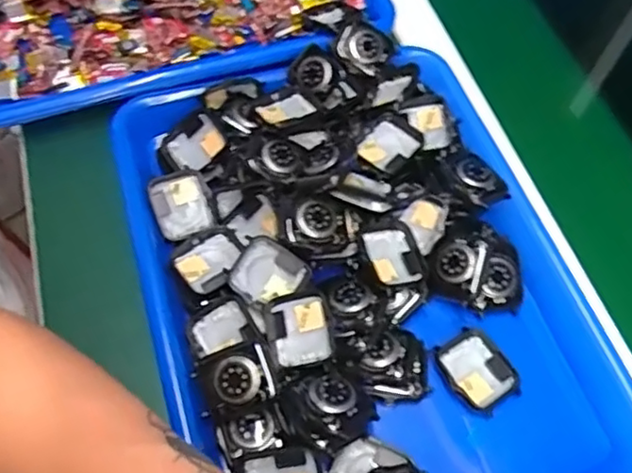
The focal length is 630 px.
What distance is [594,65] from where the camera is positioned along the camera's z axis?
0.90 m

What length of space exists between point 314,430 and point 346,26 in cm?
28.6

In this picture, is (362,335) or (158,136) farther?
(158,136)

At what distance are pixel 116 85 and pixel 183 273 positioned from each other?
0.15m

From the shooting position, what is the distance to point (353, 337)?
35.3 centimetres

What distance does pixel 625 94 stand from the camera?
4.299 feet

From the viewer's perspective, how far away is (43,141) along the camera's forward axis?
45.3cm

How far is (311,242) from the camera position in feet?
1.22

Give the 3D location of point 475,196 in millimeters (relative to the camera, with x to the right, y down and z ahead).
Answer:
(101, -25, 394)

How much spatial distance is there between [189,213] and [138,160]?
0.171 ft

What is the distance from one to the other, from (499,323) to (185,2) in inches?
13.22

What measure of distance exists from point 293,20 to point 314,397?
0.30 meters

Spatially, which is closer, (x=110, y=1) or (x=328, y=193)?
(x=328, y=193)

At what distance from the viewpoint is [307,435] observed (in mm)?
322

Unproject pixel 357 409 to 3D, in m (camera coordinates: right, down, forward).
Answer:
(0.022, 0.091, 0.329)

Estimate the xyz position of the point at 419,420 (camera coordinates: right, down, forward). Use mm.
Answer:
(59, 106, 359)

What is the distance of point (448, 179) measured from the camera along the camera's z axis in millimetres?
401

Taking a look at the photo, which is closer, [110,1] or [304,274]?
[304,274]

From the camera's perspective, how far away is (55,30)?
477 mm

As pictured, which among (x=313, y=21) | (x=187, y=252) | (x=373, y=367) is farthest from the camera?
(x=313, y=21)

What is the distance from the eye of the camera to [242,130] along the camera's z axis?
0.42m

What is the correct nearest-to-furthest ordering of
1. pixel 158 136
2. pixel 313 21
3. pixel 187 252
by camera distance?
pixel 187 252 → pixel 158 136 → pixel 313 21

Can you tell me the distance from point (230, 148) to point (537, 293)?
8.64 inches
